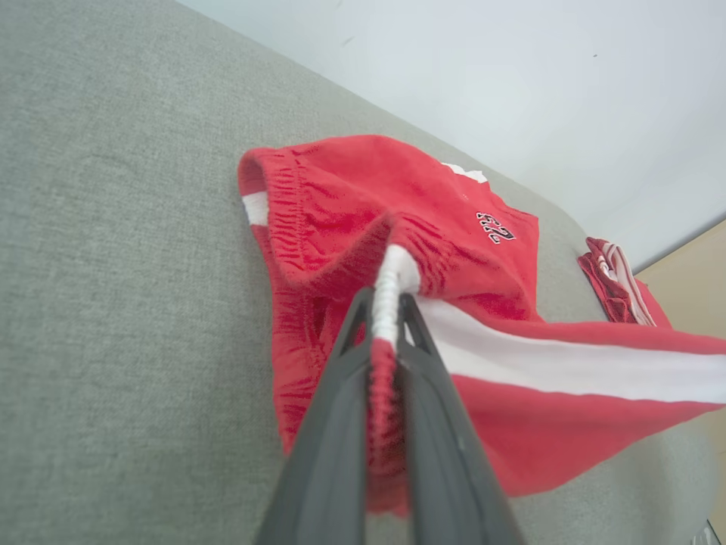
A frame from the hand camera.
Of the point at <51, 264> and the point at <678, 207>, which one is farther from the camera?
the point at <678, 207>

I'd like the distance from the camera to the point at <109, 418>. Answer in m.
around 0.117 m

The point at <51, 264> and the point at <64, 240>: distance? Answer in m.
around 0.011 m

Is the point at <64, 240> farther from the camera than the point at <686, 210>, or is it the other way around?
the point at <686, 210>

Which of the point at <190, 322> or the point at <348, 197> is the shorter distance from the camera?
the point at <190, 322>

